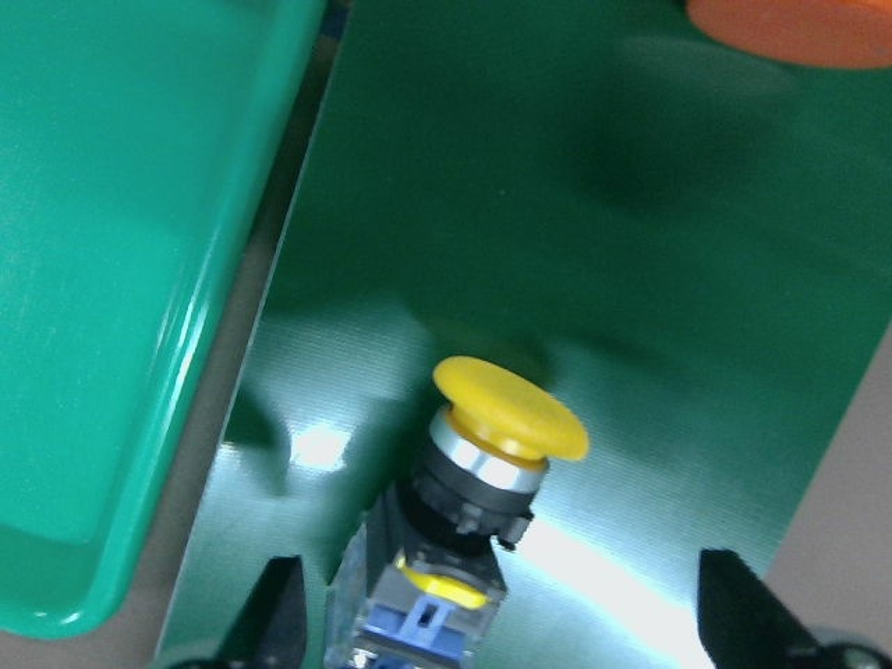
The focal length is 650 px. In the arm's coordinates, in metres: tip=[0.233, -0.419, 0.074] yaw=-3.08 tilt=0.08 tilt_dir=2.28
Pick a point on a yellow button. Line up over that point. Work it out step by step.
Yellow button: pixel (499, 407)
Going straight down, the gripper lands at: (496, 567)
Gap right in the picture ≈ 0.000 m
Gap up in the picture ≈ 0.045 m
Picture right, in the arm's axes = (cos(yaw), sin(yaw)) = (cos(-3.08), sin(-3.08)) = (-0.998, -0.062)
Picture up, in the arm's axes = (-sin(yaw), cos(yaw)) = (0.062, -0.998)
Move = gap right × picture right + gap up × picture up = 0.000 × (-0.998, -0.062) + 0.045 × (0.062, -0.998) = (0.003, -0.045) m
Target = tip + move = (0.233, -0.419) + (0.003, -0.045) = (0.236, -0.464) m
Length of the move = √(0.003² + (-0.045)²) = 0.045 m
Lined up to begin with (within 0.02 m)? 0.045 ≥ 0.02, so no
